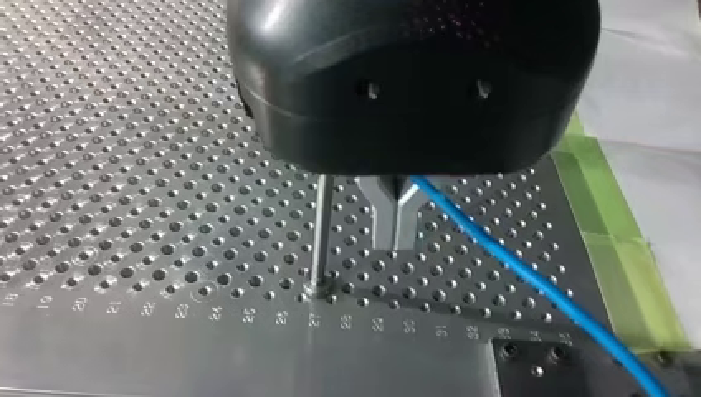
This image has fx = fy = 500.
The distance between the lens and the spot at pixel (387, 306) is 32.2cm.
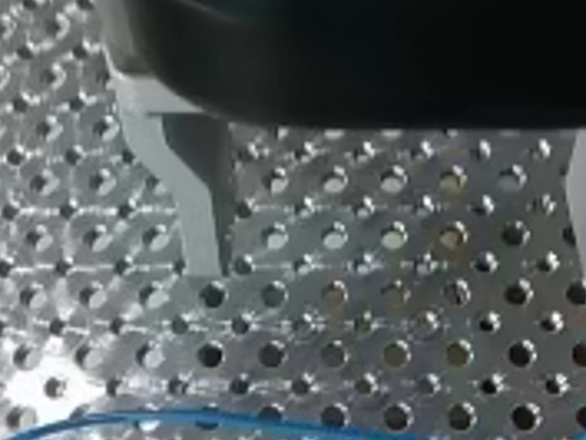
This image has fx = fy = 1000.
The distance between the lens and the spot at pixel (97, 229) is 34.5cm.
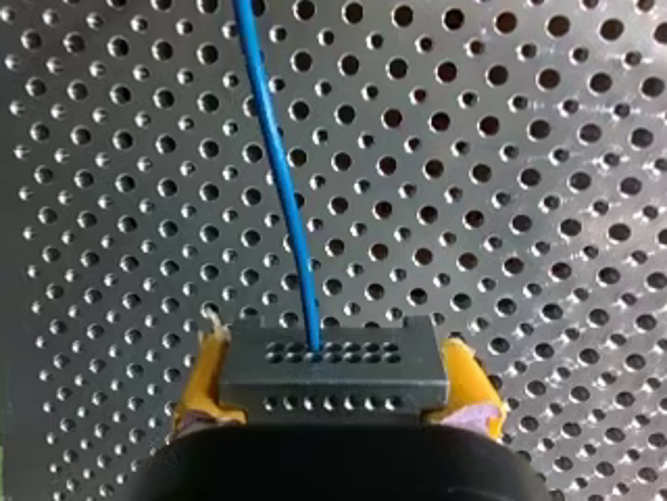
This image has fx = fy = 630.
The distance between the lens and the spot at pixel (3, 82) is 28.5cm.
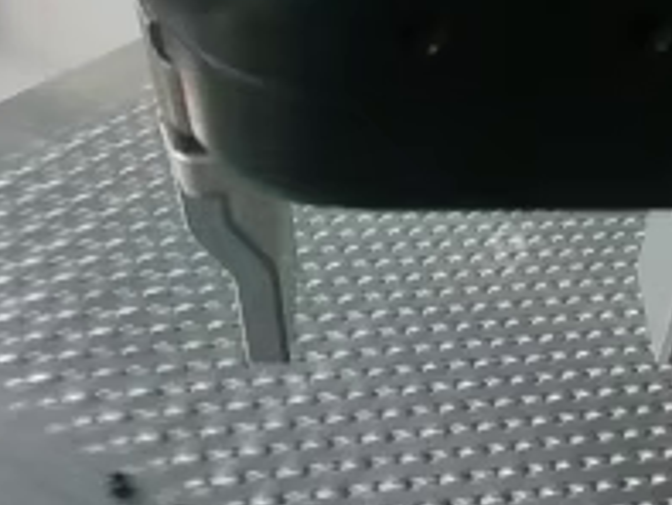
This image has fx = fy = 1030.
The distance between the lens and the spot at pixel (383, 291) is 55.2cm.
